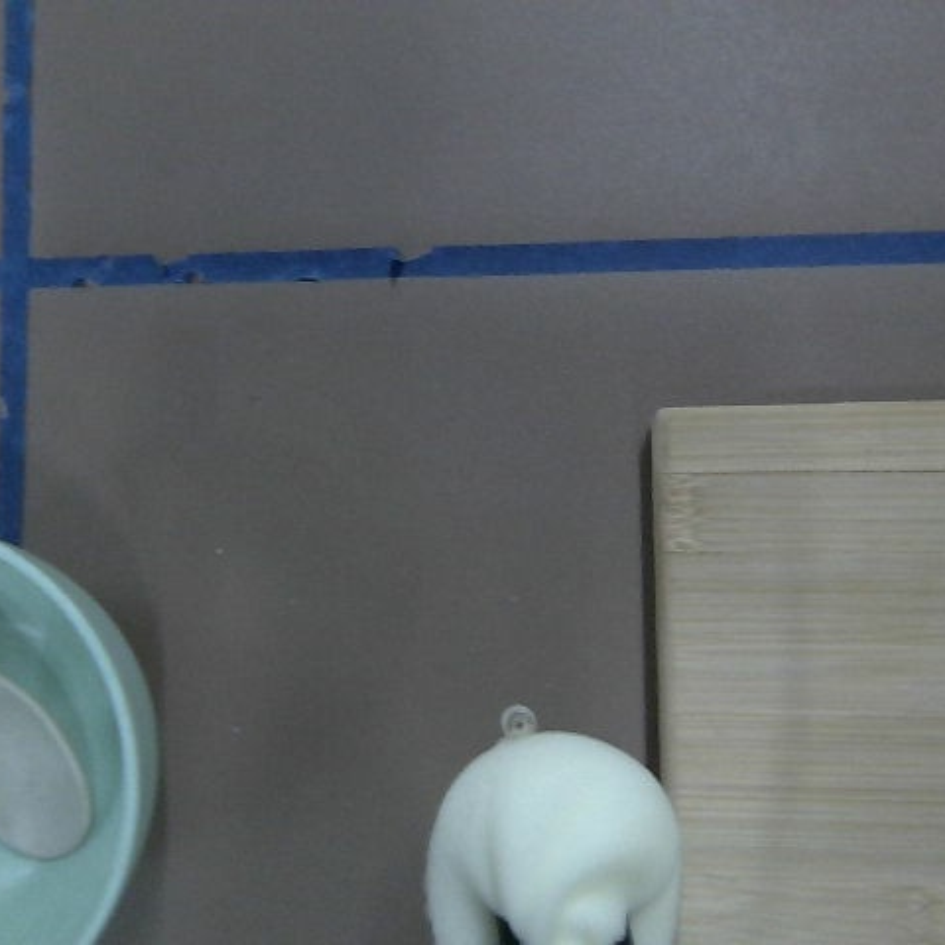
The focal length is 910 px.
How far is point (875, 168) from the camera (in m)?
0.280
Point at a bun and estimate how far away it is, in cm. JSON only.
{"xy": [556, 837], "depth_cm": 15.5}
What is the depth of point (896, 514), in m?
0.264
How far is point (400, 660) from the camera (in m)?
0.288
